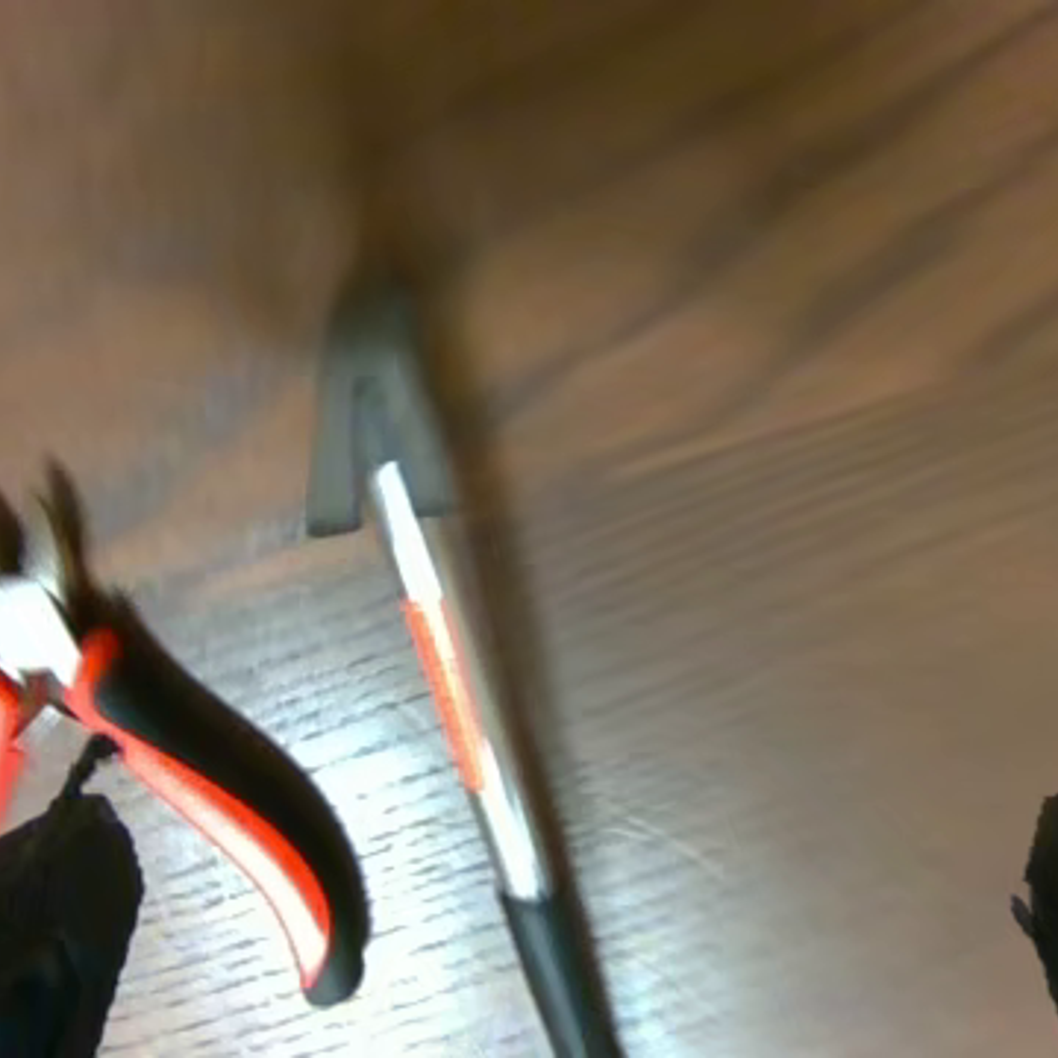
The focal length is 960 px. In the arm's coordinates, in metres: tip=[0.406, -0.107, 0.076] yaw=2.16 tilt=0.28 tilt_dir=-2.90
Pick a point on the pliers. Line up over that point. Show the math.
Pliers: at (69, 656)
Spot straight below the gripper: (533, 643)
Gap right in the image ≈ -0.078 m
Gap up in the image ≈ 0.002 m
Image right, in the arm's axes = (cos(yaw), sin(yaw)) = (cos(2.16), sin(2.16)) = (-0.556, 0.831)
Image up, in the arm's axes = (-sin(yaw), cos(yaw)) = (-0.831, -0.556)
Move = gap right × image right + gap up × image up = -0.078 × (-0.556, 0.831) + 0.002 × (-0.831, -0.556) = (0.042, -0.066) m
Goal = tip + move = (0.406, -0.107) + (0.042, -0.066) = (0.448, -0.173) m
Distance to move = √(0.042² + (-0.066)²) = 0.078 m
Lined up to begin with (within 0.02 m)? 0.078 ≥ 0.02, so no
